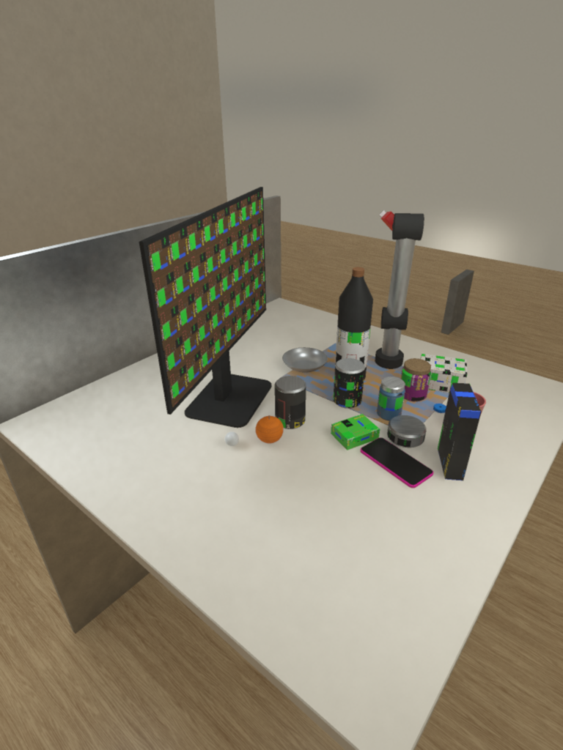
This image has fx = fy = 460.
**Question:** Is the box located at [445, 371] more remote from the camera than the monitor located at [208, 307]? Format: JSON
**Answer:** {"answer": true}

**Question:** Of the can located at [348, 383] and the spot at [143, 350], is the latter farther from the camera? Format: JSON
**Answer:** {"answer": true}

**Question:** The spot at [146, 322] closer than the jar located at [391, 398]? Format: JSON
**Answer:** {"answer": false}

